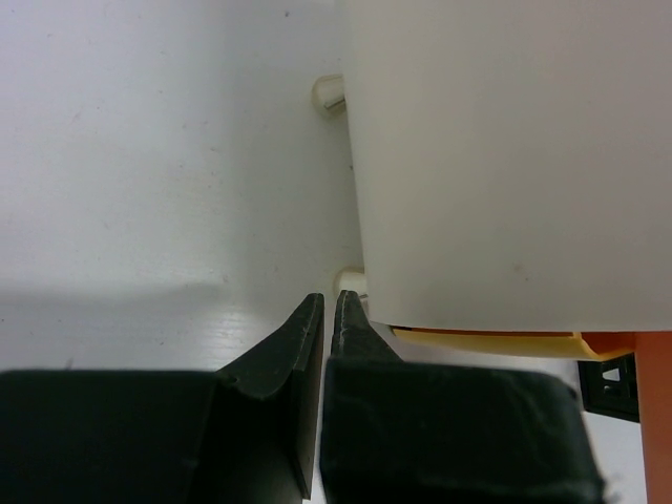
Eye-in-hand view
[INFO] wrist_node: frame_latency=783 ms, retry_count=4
Can you tell how far the spot located at (504, 158) is from the camera? Answer in a sentence.

The spot located at (504, 158) sits about 11.2 centimeters away.

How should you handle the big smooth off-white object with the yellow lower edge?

Approach it slowly and grip it gently, so that you don't scratch its smooth face.

Which is the more faraway one, the point at (227, 172) or the point at (98, 324)? Answer in a sentence.

That would be the point at (227, 172).

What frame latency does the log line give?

783 ms

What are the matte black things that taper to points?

They look like the fingers of your own gripper.

Would you say the point at (542, 40) is behind the point at (92, 210), depth-wise, from the camera's view? Return a boolean.

false

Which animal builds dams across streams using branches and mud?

The beaver

Quick one: the point at (17, 243) nearer the lens than the point at (582, 231)? Return a boolean.

false

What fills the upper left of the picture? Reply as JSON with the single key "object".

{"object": "pale flat surface with small marks"}

